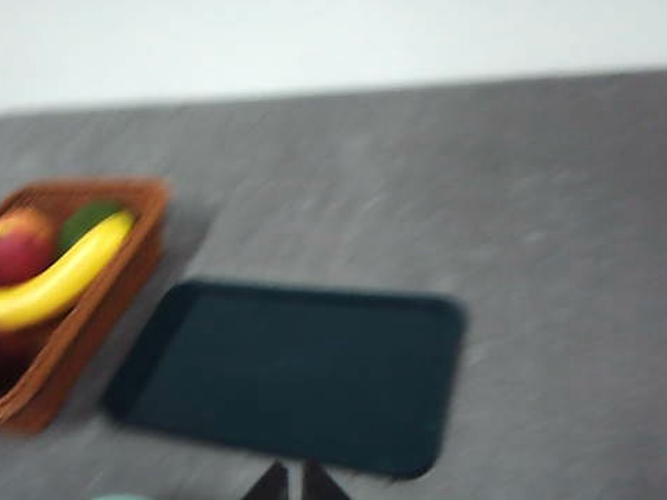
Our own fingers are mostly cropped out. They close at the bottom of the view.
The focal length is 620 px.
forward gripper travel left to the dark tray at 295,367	335 millimeters
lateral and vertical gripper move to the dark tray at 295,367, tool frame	3 millimeters to the right / 128 millimeters down
